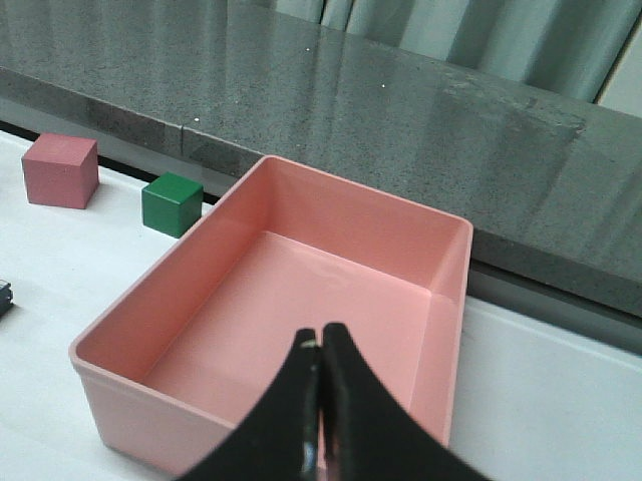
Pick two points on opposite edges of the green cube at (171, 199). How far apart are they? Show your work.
True size ≈ 6.7 cm
Edge pixels: (161, 231), (180, 176)
Size in the image = √((180 - 161)² + (231 - 176)²) = 58 px
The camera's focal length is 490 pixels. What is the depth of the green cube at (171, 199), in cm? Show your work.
Distance from the camera = focal length · true size / size in the image = 490 · 6.7 / 58 = 56.6 cm
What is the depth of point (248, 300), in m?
0.497
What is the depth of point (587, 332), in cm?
56.3
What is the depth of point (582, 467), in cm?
42.8
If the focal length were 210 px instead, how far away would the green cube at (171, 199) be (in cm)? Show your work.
Distance from the camera = focal length · true size / size in the image = 210 · 6.7 / 58 = 24.3 cm
